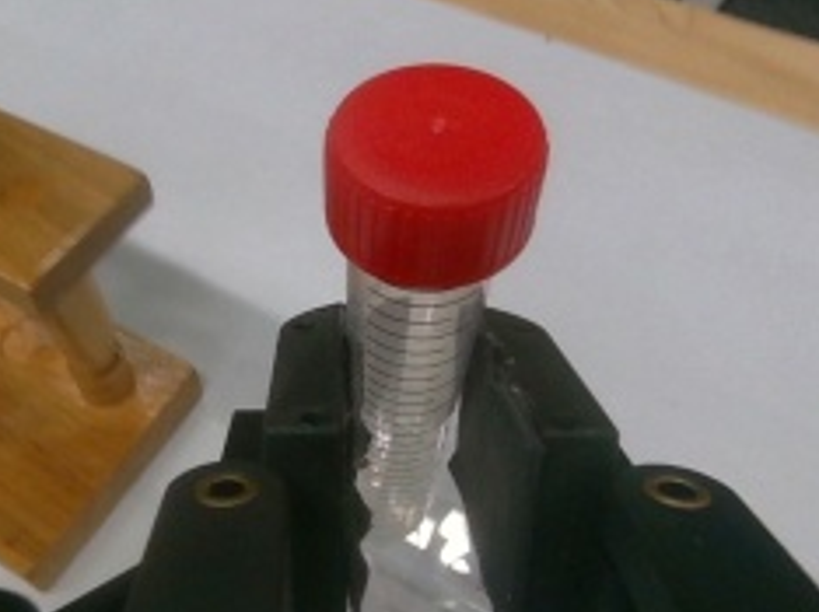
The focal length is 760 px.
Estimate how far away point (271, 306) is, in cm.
24.1
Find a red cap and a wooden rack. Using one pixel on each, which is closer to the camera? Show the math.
Red cap: at (439, 145), depth ~ 5.6 cm
Wooden rack: at (5, 407), depth ~ 20.2 cm
Comparison: 5.6 < 20.2
Closer to the camera: red cap
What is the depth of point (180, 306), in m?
0.240
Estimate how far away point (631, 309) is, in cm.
24.1
